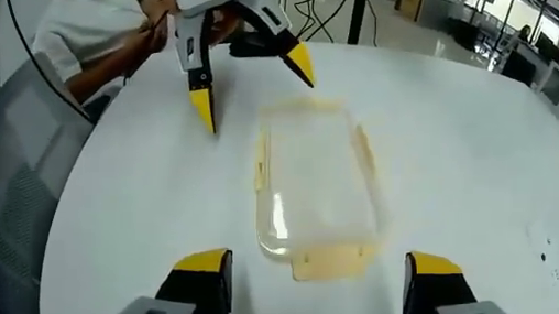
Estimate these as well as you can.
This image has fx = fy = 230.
Question: Do you know how wide the container is? Measure in millimetres.
Answer: ~115 mm

Question: Can you estimate how far the container at (313, 187) is from the yellow latch at (332, 260)? Measure in millimetres.
Answer: ~70 mm

Question: Which lies at a shorter distance from the camera: the container or the yellow latch?
Answer: The yellow latch

